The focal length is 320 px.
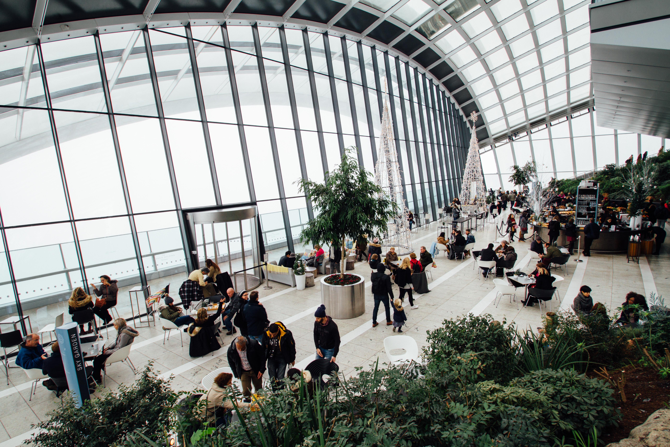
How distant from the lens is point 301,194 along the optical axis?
13453 millimetres

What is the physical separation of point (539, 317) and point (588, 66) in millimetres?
29599

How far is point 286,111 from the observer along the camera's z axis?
43.3 ft

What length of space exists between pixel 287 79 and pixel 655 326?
43.2 ft

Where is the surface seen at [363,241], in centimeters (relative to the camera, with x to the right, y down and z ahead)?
(70, 45, 793)

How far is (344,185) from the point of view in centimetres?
750

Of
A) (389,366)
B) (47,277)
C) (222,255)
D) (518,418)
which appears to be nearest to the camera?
(518,418)

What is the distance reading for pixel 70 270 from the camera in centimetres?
816

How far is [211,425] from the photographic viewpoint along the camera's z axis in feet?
11.5

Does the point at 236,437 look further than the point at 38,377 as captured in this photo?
No

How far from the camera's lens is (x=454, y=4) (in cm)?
1898

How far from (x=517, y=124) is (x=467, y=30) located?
51.0 feet

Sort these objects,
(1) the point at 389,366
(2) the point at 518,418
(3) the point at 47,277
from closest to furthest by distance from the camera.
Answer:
(2) the point at 518,418 → (1) the point at 389,366 → (3) the point at 47,277

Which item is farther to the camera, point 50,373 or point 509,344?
point 50,373

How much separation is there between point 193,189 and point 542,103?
110ft

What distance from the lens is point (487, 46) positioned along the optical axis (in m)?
24.2

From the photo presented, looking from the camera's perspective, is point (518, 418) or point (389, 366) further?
point (389, 366)

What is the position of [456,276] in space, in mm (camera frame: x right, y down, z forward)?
(4123, 1786, 10930)

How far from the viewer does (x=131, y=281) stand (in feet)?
30.3

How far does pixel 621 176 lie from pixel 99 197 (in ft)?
92.3

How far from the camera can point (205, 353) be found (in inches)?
259

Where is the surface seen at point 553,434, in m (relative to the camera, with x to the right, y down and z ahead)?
(1.75, 1.69, 2.59)

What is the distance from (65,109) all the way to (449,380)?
33.9 ft
